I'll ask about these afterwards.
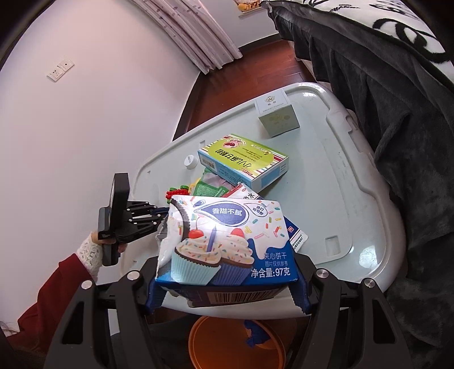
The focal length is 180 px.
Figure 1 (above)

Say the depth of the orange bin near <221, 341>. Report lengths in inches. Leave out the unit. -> 15.3
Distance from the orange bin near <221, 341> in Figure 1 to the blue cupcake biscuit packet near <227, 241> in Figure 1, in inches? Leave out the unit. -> 19.9
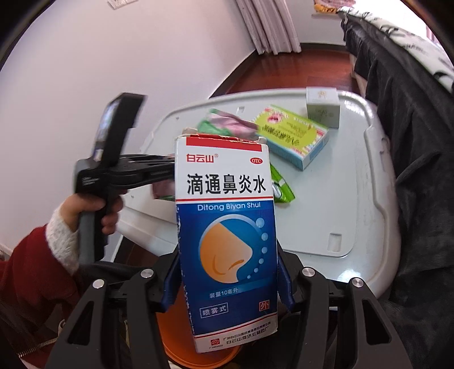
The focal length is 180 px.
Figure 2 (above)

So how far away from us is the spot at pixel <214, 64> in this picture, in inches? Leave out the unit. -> 39.2
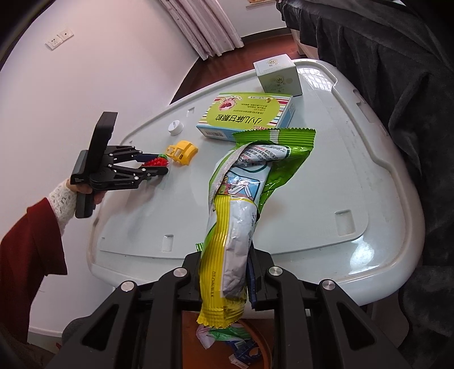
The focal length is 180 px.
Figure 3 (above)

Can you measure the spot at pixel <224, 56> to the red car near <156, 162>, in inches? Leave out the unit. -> 67.4
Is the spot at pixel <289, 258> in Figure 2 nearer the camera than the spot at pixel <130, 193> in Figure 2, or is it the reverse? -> spot at pixel <289, 258> in Figure 2
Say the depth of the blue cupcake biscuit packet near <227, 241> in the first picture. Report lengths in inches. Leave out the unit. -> 3.4
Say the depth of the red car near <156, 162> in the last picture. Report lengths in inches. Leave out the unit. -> 12.0
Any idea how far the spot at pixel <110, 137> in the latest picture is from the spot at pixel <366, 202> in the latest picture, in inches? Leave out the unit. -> 12.9
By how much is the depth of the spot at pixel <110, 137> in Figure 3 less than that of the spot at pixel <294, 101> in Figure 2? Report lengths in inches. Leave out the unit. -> 6.2
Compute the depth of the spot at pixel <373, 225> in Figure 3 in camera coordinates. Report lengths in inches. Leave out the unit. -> 5.2
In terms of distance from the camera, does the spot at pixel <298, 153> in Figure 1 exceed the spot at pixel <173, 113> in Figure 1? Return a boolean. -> False
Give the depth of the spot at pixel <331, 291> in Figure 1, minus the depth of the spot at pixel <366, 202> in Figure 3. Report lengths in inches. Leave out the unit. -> -3.3
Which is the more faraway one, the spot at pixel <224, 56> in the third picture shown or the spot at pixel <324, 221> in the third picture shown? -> spot at pixel <224, 56> in the third picture shown
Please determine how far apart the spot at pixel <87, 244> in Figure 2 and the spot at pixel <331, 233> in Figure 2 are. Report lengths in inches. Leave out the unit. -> 12.6
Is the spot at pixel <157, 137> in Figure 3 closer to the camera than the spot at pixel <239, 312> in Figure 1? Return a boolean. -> False
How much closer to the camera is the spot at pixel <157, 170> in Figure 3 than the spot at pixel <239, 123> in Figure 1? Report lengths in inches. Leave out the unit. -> 3.9
